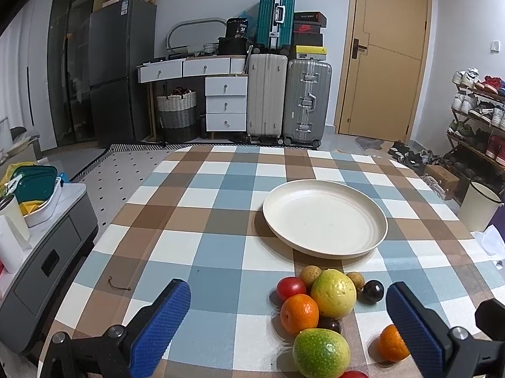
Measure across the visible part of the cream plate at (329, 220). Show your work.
Actual size ≈ 19.7 cm
Edge pixels: (263, 209), (387, 229)
Size in pixels = sqrt((387 - 263)^2 + (229 - 209)^2) = 126 px
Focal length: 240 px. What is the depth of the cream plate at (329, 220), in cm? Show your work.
Distance = focal length * actual size / size in pixels = 240 * 19.7 / 126 = 37.5 cm
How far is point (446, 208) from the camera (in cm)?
47.0
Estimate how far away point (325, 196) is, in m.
0.44
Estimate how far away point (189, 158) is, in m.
0.55
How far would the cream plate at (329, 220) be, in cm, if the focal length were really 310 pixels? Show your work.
Distance = focal length * actual size / size in pixels = 310 * 19.7 / 126 = 48.5 cm
